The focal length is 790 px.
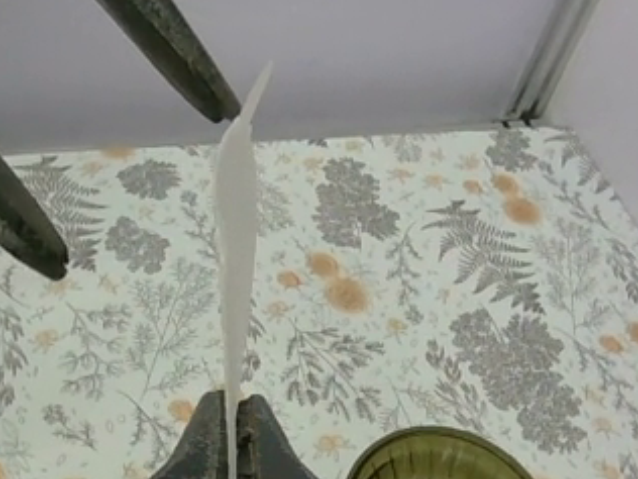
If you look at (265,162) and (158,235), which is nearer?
(158,235)

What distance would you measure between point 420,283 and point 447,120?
0.32 meters

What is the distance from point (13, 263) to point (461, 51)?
549 millimetres

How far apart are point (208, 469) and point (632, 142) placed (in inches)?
33.94

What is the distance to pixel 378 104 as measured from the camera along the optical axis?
95.5 cm

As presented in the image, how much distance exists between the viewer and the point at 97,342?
2.116 feet

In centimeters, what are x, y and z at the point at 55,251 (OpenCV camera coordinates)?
(-4.0, 0.2, 11.6)

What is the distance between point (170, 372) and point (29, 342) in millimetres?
120

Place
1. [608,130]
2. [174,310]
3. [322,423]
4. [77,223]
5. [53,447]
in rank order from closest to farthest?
1. [53,447]
2. [322,423]
3. [174,310]
4. [77,223]
5. [608,130]

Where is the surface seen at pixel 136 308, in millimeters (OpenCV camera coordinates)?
(-159, 60, 677)

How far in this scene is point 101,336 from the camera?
65.0 centimetres

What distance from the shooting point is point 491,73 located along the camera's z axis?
97.7 cm

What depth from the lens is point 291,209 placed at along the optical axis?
0.80 meters

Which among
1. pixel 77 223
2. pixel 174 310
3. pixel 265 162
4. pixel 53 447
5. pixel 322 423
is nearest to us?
pixel 53 447

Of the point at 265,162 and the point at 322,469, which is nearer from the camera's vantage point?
the point at 322,469

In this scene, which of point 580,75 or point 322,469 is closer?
point 322,469

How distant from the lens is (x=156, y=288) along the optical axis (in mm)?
696

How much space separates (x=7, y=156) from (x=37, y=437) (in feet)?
1.05

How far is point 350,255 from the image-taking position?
76.8 cm

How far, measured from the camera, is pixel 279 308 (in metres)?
0.71

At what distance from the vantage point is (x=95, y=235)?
0.73 metres

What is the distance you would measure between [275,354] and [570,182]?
421mm

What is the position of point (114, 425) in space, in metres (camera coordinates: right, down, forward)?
(-0.160, 0.145, 0.596)
